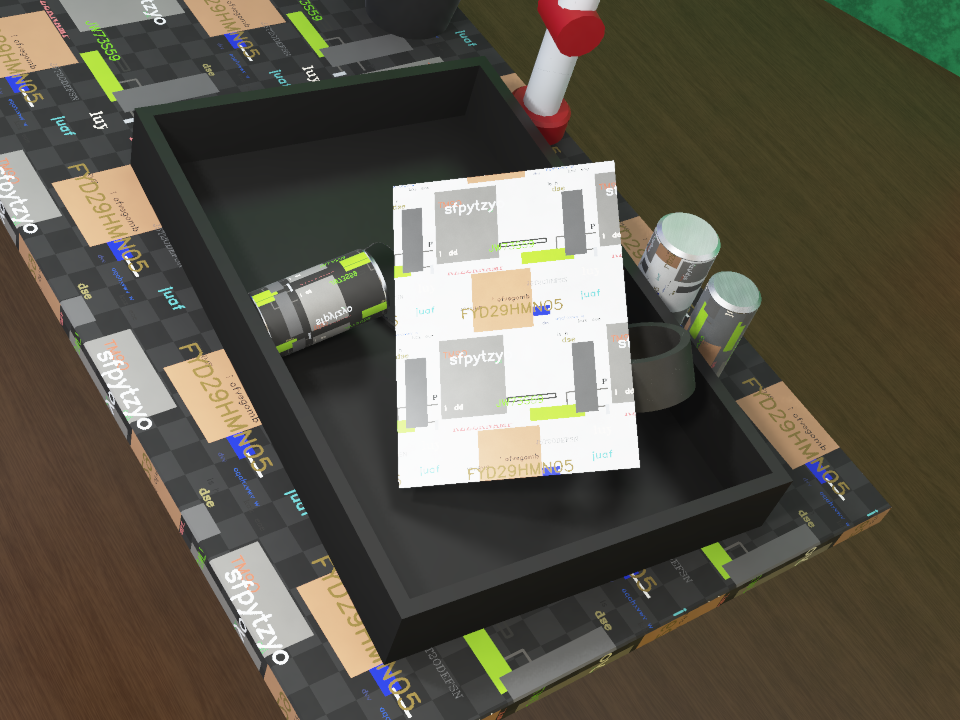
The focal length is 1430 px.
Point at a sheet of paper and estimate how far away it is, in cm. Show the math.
Pixel: (511, 327)
Opposite edges: (396, 333), (626, 314)
Size in the image = √((626 - 396)² + (333 - 314)²) = 231 px
True size ≈ 20.9 cm
Distance from the camera = focal length × true size / size in the image = 1430 × 20.9 / 231 = 129.4 cm
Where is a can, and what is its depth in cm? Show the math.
Pixel: (322, 301)
Opposite edges: (265, 324), (382, 276)
Size in the image = √((382 - 265)² + (324 - 276)²) = 126 px
True size ≈ 11.6 cm
Distance from the camera = focal length × true size / size in the image = 1430 × 11.6 / 126 = 131.7 cm
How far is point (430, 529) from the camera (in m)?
1.245
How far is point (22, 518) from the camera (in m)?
2.209
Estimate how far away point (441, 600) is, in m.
1.117
